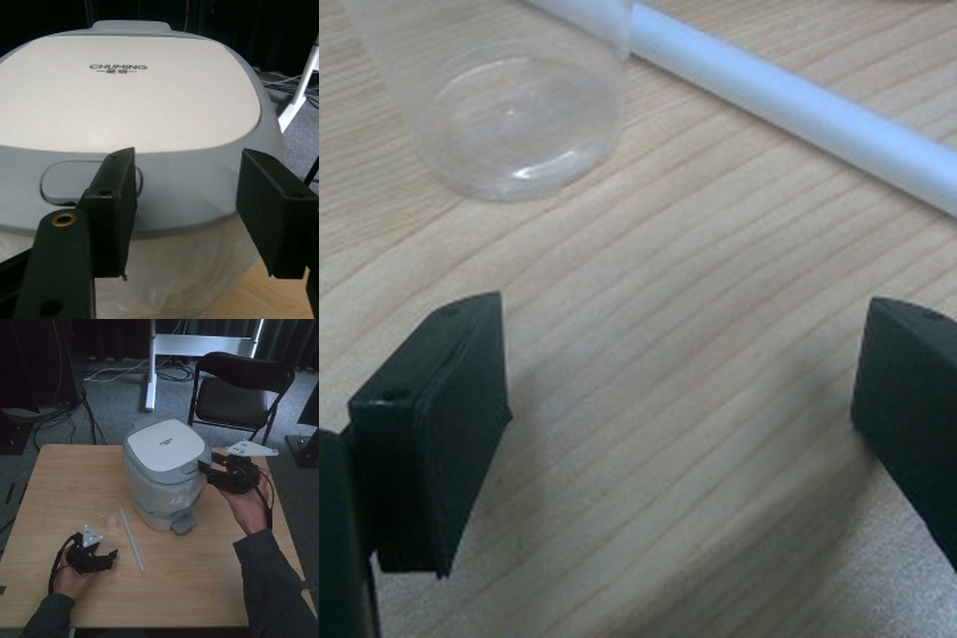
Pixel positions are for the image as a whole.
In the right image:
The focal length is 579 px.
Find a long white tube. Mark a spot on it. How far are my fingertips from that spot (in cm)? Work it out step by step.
Where the fingertips would meet: pixel (678, 358), depth: about 11.4 cm
Long white tube: pixel (920, 174), depth: about 12.4 cm
Forward = object depth - fingertip depth = 12.4 - 11.4 = 1.0 cm
Right of the fingertips: about 5.3 cm
Down from the fingertips: about -3.9 cm
Distance = sqrt(forward^2 + right^2 + down^2) = sqrt(1.0^2 + 5.3^2 + (-3.9)^2) = 6.7 cm
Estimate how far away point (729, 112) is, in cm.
14.2
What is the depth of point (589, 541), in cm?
9.4
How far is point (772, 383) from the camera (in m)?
0.108
